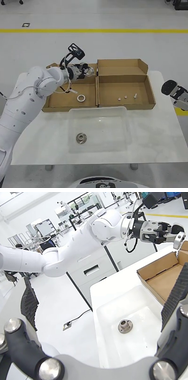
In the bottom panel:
distance from camera to the spot at (30, 205) (feet) = 20.3
more distant: the spot at (85, 194) or the spot at (88, 291) = spot at (85, 194)
camera range to the spot at (60, 194) (feet) = 19.7
depth at the spot at (183, 220) (feet) = 9.5
the spot at (38, 228) depth value (feet) = 17.6
real distance the spot at (88, 291) to the spot at (85, 194) (feet) = 19.7
